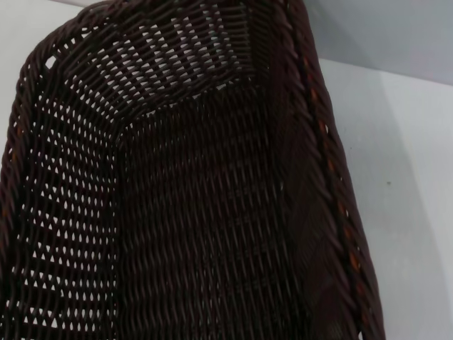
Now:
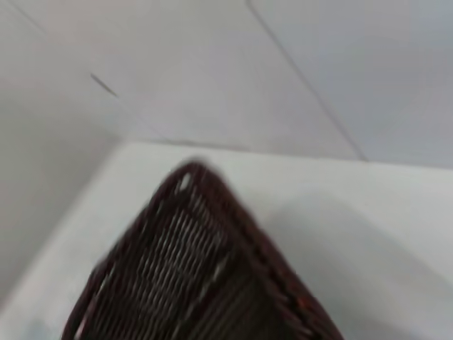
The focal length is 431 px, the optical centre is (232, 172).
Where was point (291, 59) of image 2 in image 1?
out of view
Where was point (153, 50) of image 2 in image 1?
out of view
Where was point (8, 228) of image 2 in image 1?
out of view
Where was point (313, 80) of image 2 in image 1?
out of view
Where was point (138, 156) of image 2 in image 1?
out of view
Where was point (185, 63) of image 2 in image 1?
out of view
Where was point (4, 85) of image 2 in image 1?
out of view
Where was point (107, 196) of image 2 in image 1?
out of view
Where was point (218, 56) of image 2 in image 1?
out of view
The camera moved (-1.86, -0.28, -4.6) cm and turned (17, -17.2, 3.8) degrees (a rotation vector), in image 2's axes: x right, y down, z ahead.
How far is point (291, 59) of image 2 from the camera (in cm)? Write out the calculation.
Match in image 1: out of view, so can't triangulate
Estimated depth: about 36.1 cm
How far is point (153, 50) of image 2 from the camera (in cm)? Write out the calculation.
Match in image 1: out of view, so can't triangulate
Estimated depth: about 47.3 cm
